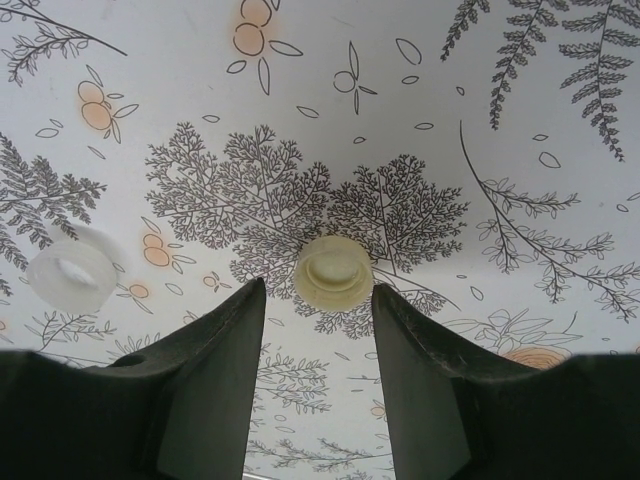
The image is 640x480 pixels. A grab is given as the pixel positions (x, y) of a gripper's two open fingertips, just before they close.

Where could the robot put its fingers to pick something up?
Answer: [[23, 229], [131, 309]]

